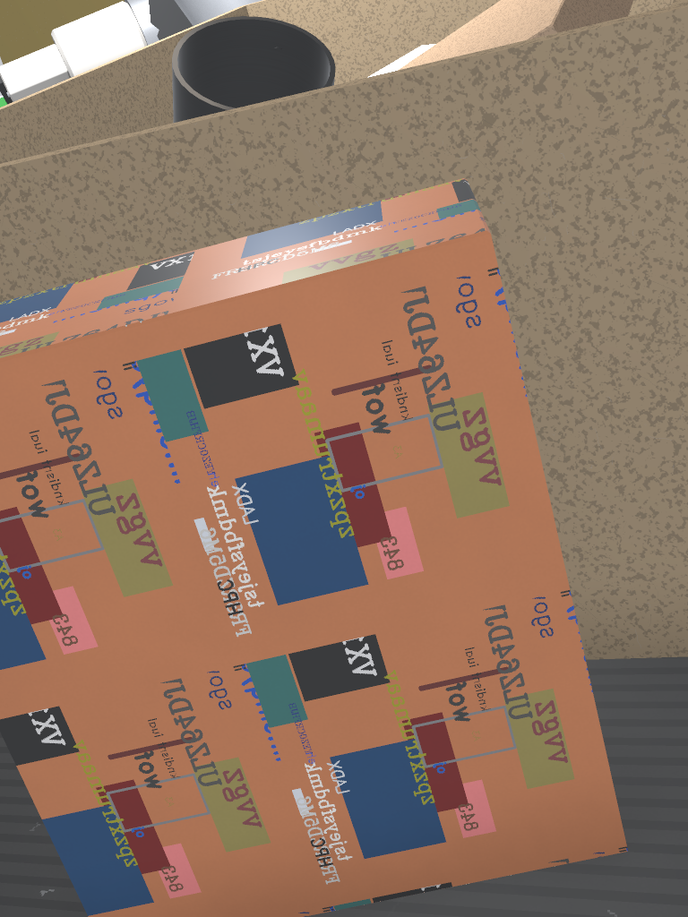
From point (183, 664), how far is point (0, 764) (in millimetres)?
197

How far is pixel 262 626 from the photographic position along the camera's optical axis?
0.326 m

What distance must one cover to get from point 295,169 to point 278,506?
5.26 inches

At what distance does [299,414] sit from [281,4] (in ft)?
2.470

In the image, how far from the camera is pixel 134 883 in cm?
36.4

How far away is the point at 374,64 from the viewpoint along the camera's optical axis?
3.163ft

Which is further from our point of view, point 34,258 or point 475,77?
point 34,258

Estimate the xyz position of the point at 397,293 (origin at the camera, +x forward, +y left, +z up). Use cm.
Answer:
(28.7, -1.3, 3.9)

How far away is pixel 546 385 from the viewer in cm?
40.0

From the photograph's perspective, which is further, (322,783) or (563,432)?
(563,432)

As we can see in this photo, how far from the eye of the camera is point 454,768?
13.60 inches

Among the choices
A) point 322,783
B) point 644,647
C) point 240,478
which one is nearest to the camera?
point 240,478

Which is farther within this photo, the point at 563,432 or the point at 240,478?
the point at 563,432

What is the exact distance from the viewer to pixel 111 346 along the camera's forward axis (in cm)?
29.2

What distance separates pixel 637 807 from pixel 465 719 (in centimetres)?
7.6

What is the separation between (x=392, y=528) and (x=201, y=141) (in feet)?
0.526

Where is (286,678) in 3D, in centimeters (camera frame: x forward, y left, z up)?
(33.3, 1.6, -6.1)

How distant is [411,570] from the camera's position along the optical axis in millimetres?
318

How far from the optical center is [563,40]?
34.8 cm

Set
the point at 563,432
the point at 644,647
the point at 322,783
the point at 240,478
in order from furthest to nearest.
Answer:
the point at 644,647 → the point at 563,432 → the point at 322,783 → the point at 240,478

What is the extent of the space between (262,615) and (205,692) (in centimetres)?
3.0

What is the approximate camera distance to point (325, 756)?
1.127 feet

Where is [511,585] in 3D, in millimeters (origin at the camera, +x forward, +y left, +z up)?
(320, -44, -34)
